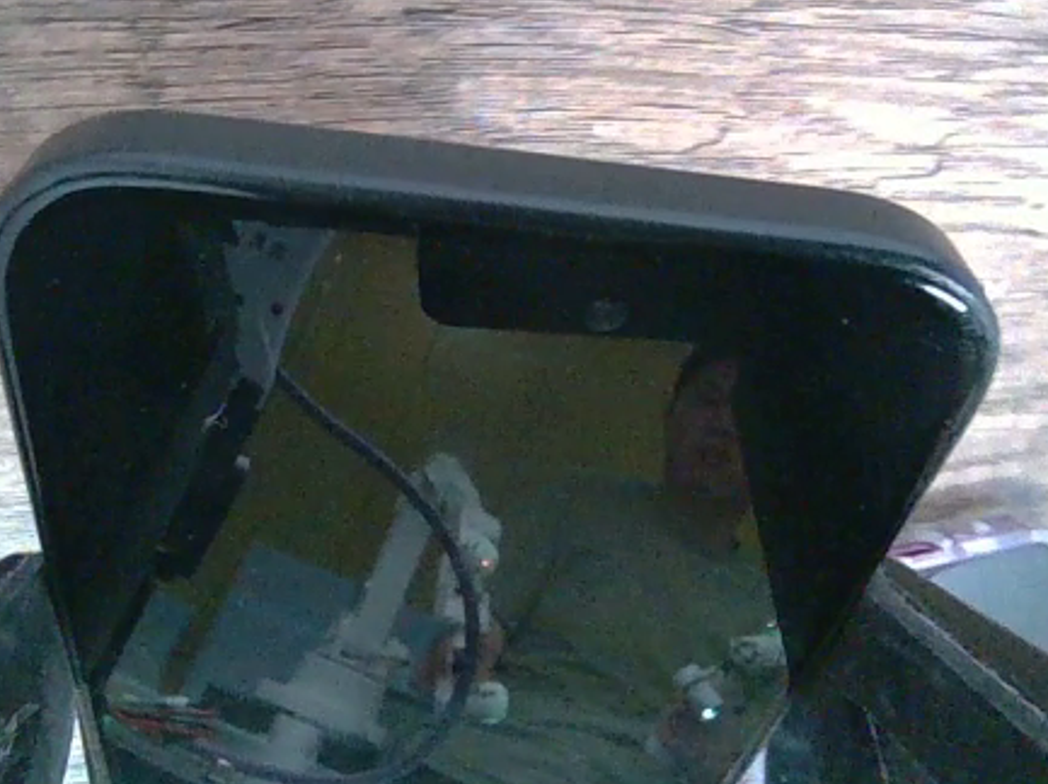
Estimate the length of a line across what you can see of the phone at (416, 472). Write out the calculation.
Physical span ≈ 7.4 cm
Edges: (28, 469), (928, 477)
Apparent span = sqrt((928 - 28)^2 + (477 - 469)^2) = 900 px
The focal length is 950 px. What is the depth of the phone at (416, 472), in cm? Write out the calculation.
Distance from the camera = focal length * physical span / apparent span = 950 * 7.4 / 900 = 7.8 cm
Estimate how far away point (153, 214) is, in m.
0.068
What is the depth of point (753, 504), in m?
0.080
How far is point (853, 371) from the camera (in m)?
0.070
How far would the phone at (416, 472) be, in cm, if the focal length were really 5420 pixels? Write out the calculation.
Distance from the camera = focal length * physical span / apparent span = 5420 * 7.4 / 900 = 44.6 cm
